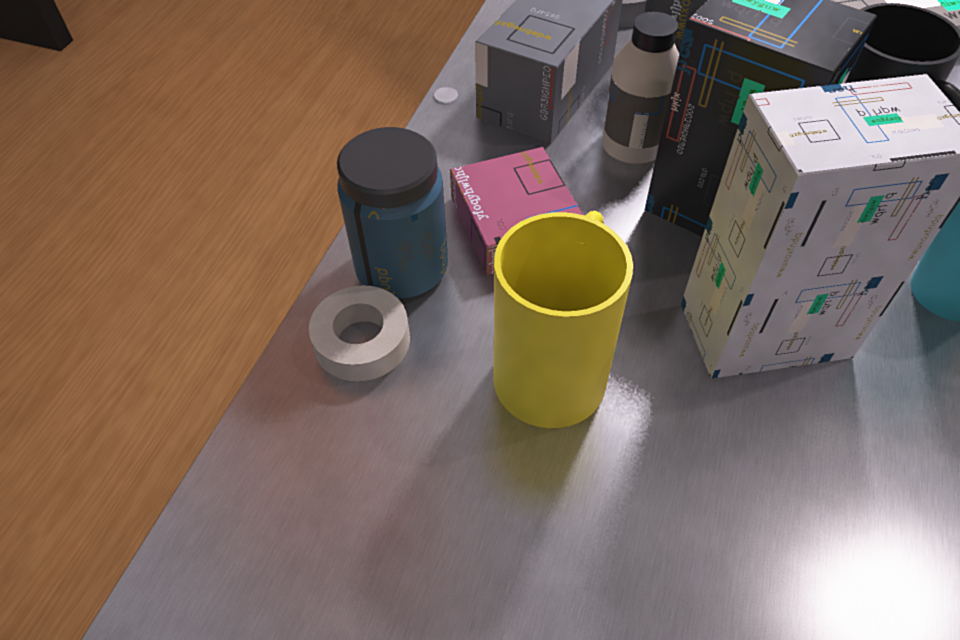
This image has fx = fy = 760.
Query: I want to know how far the box at pixel [820, 220] is from the camera. Use centimeters.
Result: 36.4cm, roughly.
Query: Distance, the box at pixel [820, 220] to point [587, 356]? Use centimeters.
Result: My estimate is 13.1cm.
Query: Of point [485, 563] and point [351, 261], which lies nearer to the camera?
Result: The nearer one is point [485, 563].
Query: Along the viewing direction, how far away is point [837, 27]? Use centimeters.
Result: It's roughly 43.1cm from the lens.
